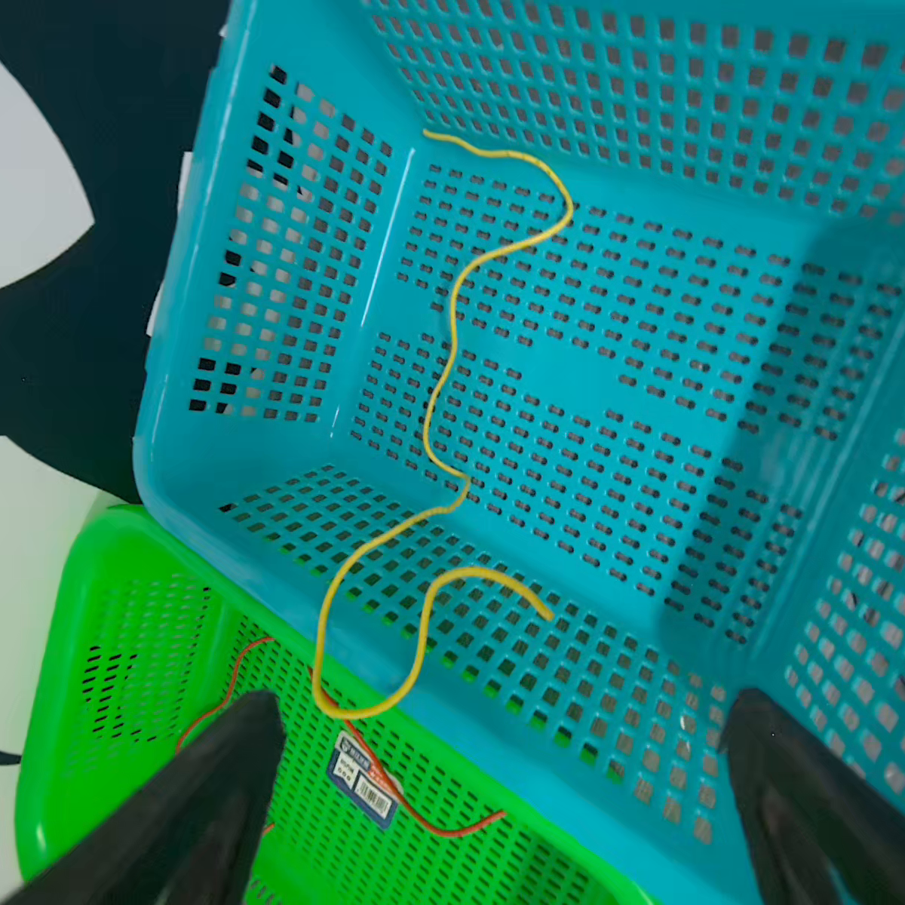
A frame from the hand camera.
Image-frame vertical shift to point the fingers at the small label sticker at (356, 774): Down
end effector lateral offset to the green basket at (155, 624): 0.224 m left
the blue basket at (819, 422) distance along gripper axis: 0.140 m
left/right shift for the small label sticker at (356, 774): 0.087 m left
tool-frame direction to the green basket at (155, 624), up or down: Down
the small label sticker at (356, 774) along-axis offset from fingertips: 0.133 m
